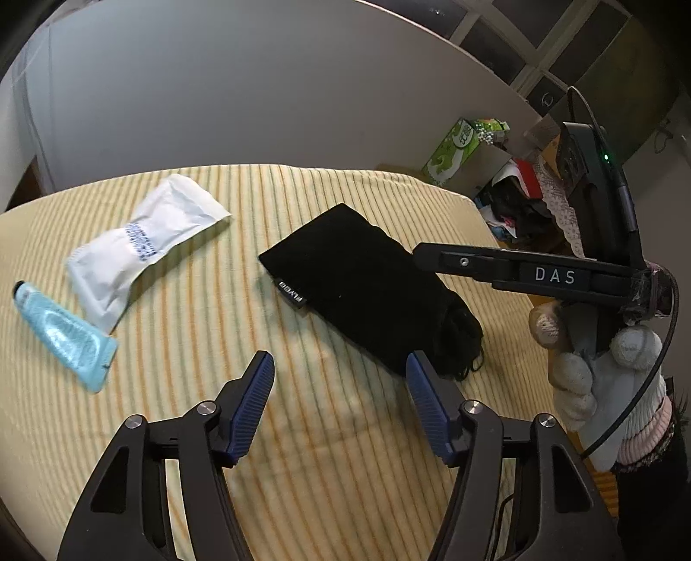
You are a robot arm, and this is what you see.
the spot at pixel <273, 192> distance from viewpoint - 8 in.
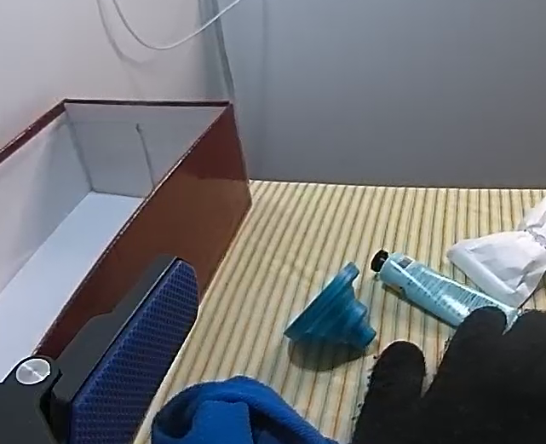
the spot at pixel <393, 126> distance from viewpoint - 31 in.
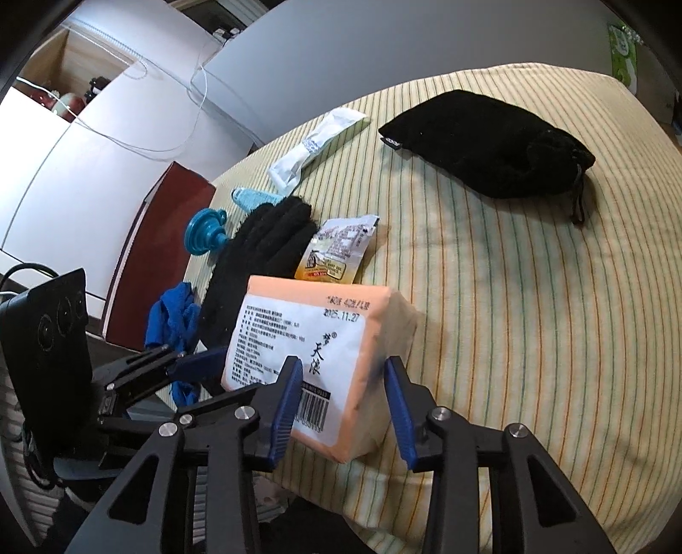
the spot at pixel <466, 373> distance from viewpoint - 5 in.
